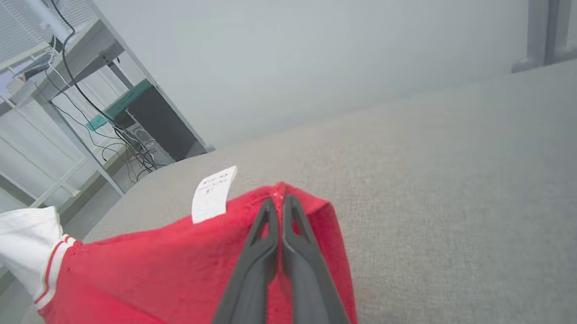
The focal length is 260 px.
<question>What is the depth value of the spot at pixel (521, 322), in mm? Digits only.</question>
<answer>139</answer>
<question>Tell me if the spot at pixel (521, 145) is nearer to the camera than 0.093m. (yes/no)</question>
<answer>no</answer>
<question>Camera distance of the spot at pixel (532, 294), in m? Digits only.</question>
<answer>0.146</answer>
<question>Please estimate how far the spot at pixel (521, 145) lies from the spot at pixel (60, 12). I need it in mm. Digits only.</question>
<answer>1478</answer>
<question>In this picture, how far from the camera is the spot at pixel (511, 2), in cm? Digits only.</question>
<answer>48.0</answer>
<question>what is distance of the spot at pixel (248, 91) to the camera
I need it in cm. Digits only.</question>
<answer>77.4</answer>
